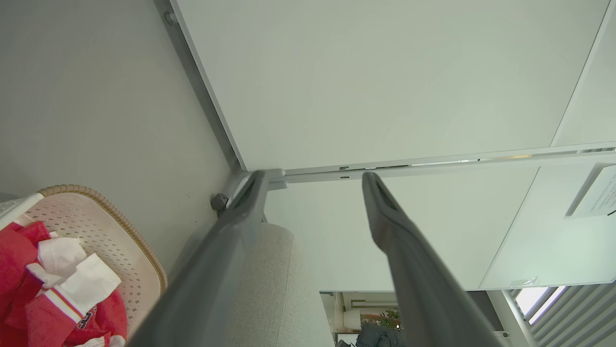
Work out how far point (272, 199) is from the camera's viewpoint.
Close to 1069 mm.
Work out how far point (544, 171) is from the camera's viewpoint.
Close to 865 mm.
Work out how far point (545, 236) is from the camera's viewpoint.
Close to 1079 mm.
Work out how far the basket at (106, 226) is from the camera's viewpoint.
Close to 368 mm.
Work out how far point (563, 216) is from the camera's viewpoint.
Close to 993 mm.
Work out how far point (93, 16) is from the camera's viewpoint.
Close to 481 mm.
